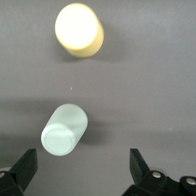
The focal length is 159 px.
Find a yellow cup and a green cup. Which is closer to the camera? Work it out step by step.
Yellow cup: pixel (79, 30), depth ≈ 21.0 cm
Green cup: pixel (64, 129), depth ≈ 23.4 cm
Comparison: 21.0 < 23.4
Closer to the camera: yellow cup
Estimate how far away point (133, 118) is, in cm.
32.2
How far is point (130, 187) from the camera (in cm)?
8.4
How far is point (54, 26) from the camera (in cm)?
29.3
